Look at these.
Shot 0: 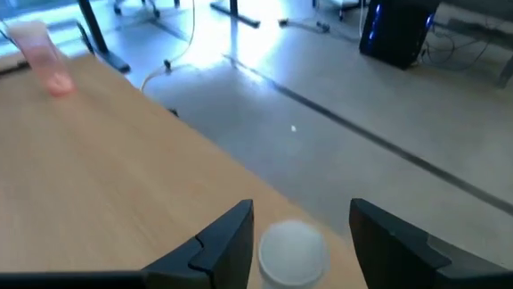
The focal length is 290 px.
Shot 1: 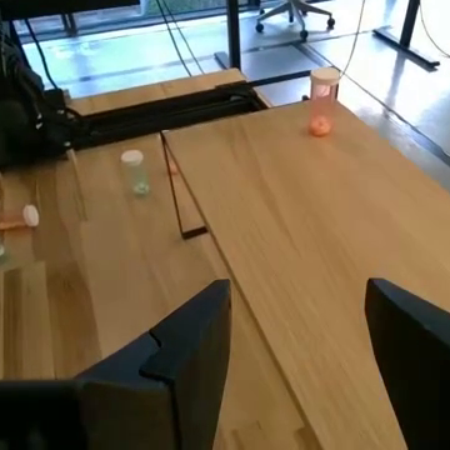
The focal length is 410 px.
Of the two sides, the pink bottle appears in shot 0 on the left.
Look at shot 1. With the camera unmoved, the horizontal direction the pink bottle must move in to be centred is left.
